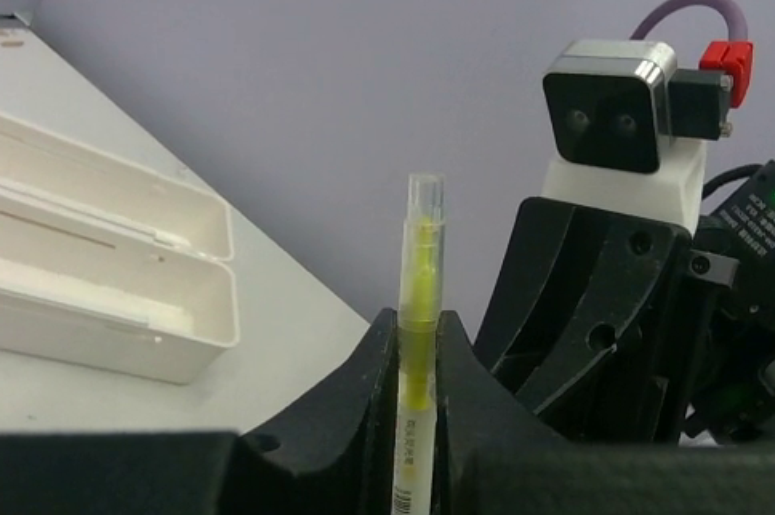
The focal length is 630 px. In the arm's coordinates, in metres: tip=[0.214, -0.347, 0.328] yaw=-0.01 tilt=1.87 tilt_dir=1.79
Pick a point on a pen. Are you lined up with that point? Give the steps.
Pen: at (413, 343)
Spot straight below the gripper: below the picture
Error right in the picture: about -0.006 m
Error up in the picture: about -0.010 m, after correcting for the viewing angle (in raw pixels, the point is above the landing spot)
Picture right, in the arm's axes = (cos(yaw), sin(yaw)) = (cos(-0.01), sin(-0.01)) = (1.000, -0.010)
Picture up, in the arm's axes = (-sin(yaw), cos(yaw)) = (0.010, 1.000)
Move = error right * picture right + error up * picture up = -0.006 * (1.000, -0.010) + (-0.010) * (0.010, 1.000) = (-0.006, -0.010) m
Target = tip + move = (0.214, -0.347) + (-0.006, -0.010) = (0.208, -0.357) m
Length of the move = sqrt((-0.006)^2 + (-0.010)^2) = 0.012 m
Lined up (within 0.02 m)? 0.012 < 0.02, so yes
